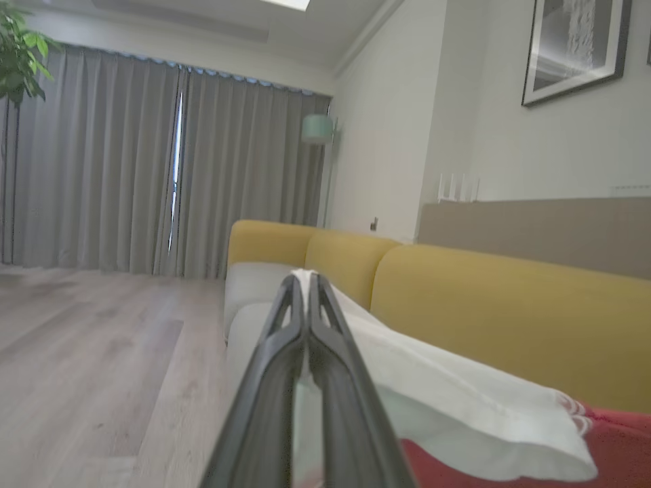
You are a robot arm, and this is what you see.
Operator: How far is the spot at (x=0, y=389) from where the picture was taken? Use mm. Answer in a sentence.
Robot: The estimated depth of the spot at (x=0, y=389) from the camera is 1024 mm.
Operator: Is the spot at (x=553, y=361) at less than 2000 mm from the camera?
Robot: Yes.
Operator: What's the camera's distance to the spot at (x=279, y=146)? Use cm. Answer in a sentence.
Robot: The spot at (x=279, y=146) is at a depth of 343.5 cm.
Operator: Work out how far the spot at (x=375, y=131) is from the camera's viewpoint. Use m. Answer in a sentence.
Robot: In camera coordinates, the spot at (x=375, y=131) has a depth of 2.453 m.
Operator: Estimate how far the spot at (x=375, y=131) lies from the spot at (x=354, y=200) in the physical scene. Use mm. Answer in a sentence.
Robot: Measured in 3D, the distance from the spot at (x=354, y=200) to the spot at (x=375, y=131) is 537 mm.
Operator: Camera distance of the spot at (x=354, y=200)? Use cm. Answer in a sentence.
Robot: From where the picture was taken, the spot at (x=354, y=200) is about 268.6 cm away.
